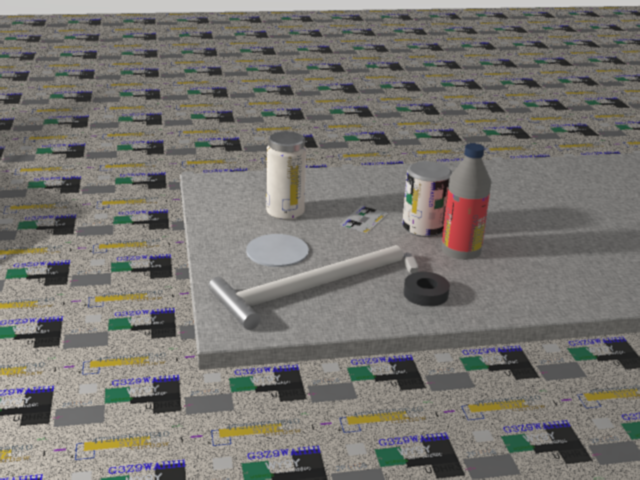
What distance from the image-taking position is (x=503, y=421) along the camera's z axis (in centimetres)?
225.5

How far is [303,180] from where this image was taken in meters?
1.474

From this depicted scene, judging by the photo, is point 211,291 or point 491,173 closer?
point 211,291

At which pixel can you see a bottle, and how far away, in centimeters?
[467, 206], 135.1 centimeters

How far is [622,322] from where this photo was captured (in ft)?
4.167

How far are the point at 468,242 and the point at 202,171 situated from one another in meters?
2.272

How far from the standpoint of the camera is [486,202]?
4.465 feet

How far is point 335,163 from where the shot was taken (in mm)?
3632

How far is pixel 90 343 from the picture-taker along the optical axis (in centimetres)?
248.9

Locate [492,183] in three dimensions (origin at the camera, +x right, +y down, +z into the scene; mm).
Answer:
(328, -108, 1652)

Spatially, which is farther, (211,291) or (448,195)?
(448,195)

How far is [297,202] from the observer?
4.860 ft

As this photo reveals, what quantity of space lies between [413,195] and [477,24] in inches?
175.24

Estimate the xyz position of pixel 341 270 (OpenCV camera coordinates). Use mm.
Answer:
(33, 46, 1318)

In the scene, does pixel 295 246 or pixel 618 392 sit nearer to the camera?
pixel 295 246

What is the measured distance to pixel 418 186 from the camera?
1416 mm

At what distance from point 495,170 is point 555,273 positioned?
0.385 m

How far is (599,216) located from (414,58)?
351.8 centimetres
